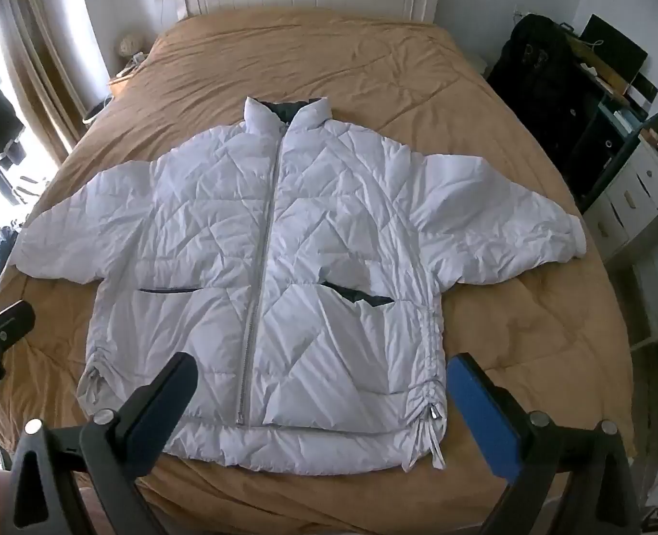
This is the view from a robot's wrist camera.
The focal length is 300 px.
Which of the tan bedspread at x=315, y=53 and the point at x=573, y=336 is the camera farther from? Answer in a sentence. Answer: Depth comparison of the tan bedspread at x=315, y=53 and the point at x=573, y=336: the farther is the tan bedspread at x=315, y=53.
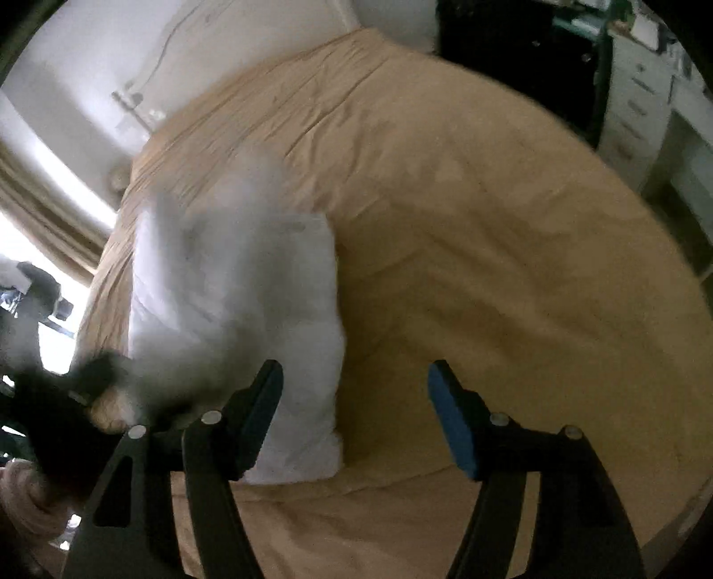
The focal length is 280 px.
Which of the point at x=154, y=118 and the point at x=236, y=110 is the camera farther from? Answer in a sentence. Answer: Depth comparison of the point at x=154, y=118 and the point at x=236, y=110: the farther is the point at x=154, y=118.
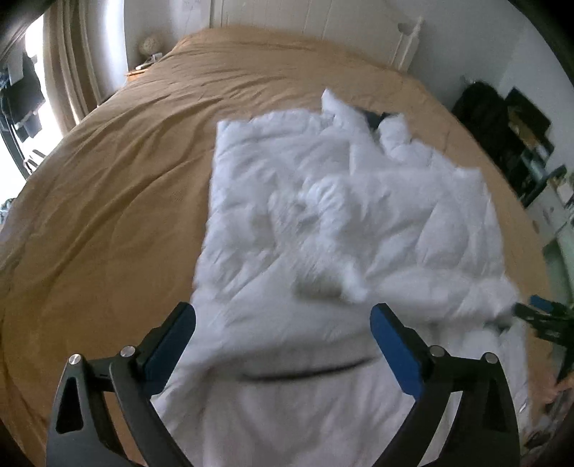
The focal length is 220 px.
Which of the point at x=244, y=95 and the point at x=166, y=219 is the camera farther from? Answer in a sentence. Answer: Depth comparison of the point at x=244, y=95 and the point at x=166, y=219: the farther is the point at x=244, y=95.
